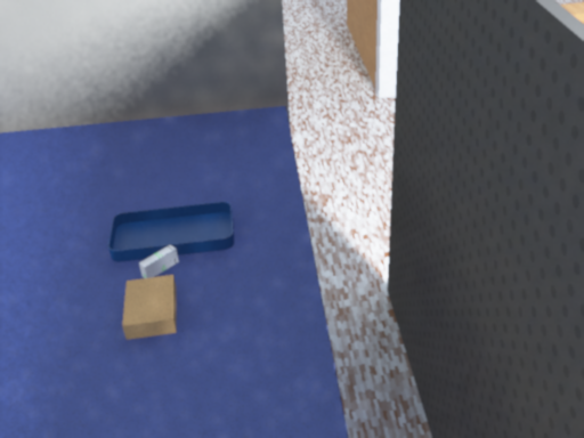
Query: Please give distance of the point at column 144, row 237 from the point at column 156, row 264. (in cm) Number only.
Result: 10.9
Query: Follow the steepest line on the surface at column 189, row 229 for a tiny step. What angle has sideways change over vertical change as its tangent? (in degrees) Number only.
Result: 90
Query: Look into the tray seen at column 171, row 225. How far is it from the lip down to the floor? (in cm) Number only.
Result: 2.3
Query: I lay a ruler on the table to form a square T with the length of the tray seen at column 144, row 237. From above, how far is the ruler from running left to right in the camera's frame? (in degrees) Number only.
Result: 86
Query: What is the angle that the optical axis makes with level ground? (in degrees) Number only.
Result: 37
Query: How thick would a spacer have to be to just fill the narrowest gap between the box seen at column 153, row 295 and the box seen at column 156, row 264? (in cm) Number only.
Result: 2.7
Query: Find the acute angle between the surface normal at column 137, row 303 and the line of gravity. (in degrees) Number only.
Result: 0
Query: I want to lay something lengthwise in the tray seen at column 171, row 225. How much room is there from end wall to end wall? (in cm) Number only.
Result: 21.3
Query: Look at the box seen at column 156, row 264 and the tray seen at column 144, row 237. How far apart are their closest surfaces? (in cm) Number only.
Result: 0.6
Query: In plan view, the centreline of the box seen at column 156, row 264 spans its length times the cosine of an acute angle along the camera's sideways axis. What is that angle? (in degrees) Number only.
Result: 45
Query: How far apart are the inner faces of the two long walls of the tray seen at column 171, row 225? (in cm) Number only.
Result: 10.9
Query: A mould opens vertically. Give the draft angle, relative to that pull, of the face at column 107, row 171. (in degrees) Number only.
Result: 90
